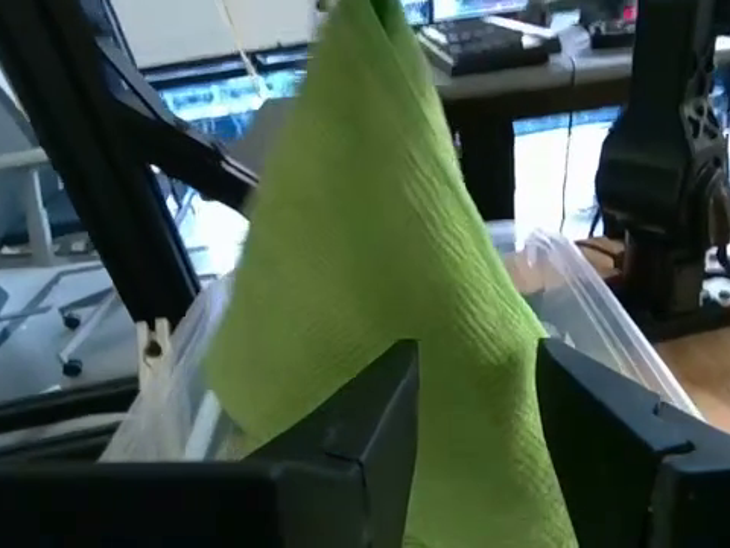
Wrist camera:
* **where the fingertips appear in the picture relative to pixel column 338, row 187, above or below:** below
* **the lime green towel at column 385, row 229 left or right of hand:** left
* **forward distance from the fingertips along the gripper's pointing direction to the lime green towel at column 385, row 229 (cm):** 1.8
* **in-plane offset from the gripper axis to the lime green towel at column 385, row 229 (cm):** 2.3 to the left, 2.5 up
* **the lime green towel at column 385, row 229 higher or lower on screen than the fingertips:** higher
